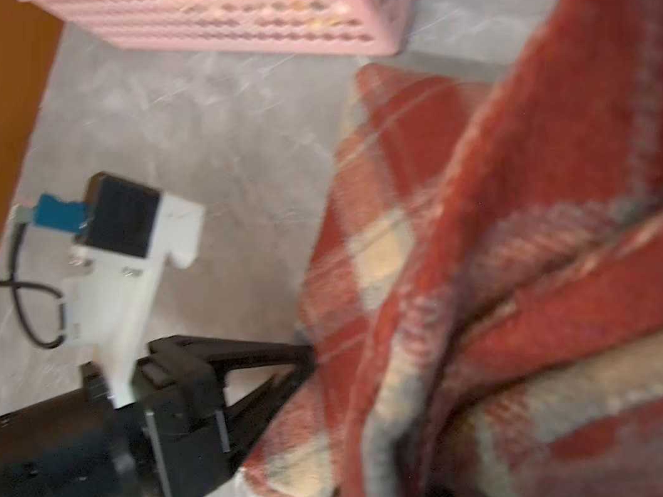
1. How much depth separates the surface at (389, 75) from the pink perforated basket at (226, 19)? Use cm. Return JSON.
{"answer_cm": 6.3}
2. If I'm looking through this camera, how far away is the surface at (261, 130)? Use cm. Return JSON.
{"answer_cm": 33.9}
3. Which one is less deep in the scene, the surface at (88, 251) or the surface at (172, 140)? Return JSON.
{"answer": "surface at (88, 251)"}
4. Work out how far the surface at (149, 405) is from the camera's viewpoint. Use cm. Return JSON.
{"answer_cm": 17.4}
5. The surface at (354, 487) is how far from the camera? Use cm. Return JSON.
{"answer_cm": 7.5}
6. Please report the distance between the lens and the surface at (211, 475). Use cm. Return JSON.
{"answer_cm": 18.5}
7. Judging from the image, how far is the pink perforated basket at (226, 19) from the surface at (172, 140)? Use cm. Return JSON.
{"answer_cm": 12.0}
